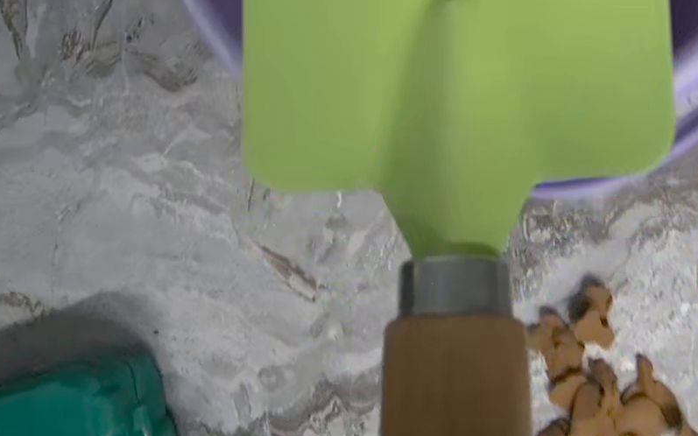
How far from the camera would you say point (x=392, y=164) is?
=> 4.0 inches
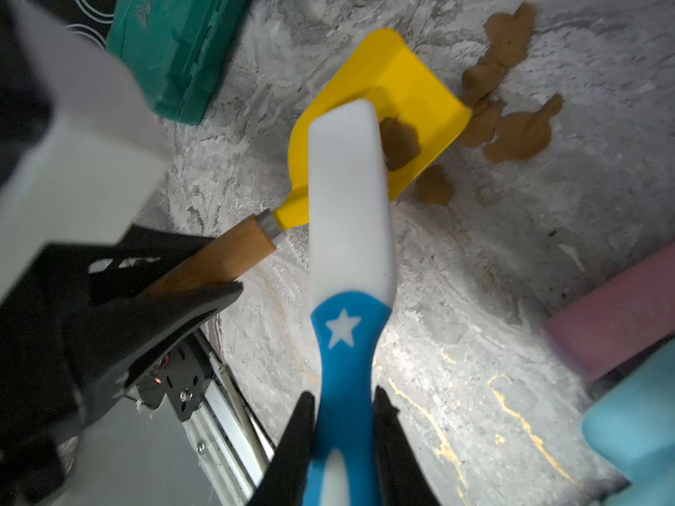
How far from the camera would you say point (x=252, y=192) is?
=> 10.9 inches
